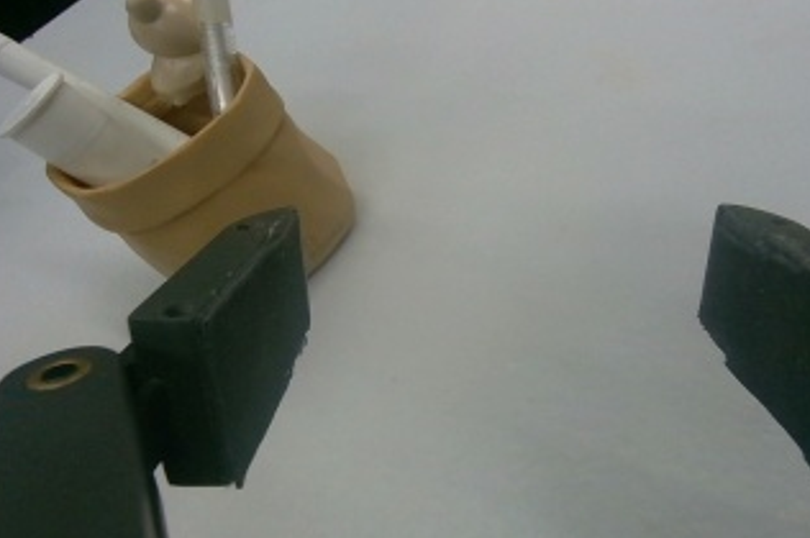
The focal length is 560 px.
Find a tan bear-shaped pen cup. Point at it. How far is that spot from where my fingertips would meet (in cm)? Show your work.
Where the fingertips would meet: at (509, 275), depth: about 11.2 cm
Tan bear-shaped pen cup: at (249, 167), depth: about 18.7 cm
Ahead = object depth - fingertip depth = 18.7 - 11.2 = 7.5 cm
Right of the fingertips: about -8.1 cm
Down from the fingertips: about -3.2 cm
Distance = sqrt(ahead^2 + right^2 + down^2) = sqrt(7.5^2 + (-8.1)^2 + (-3.2)^2) = 11.5 cm
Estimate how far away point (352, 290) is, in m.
0.22
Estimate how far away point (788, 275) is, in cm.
8.0
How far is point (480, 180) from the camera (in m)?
0.24
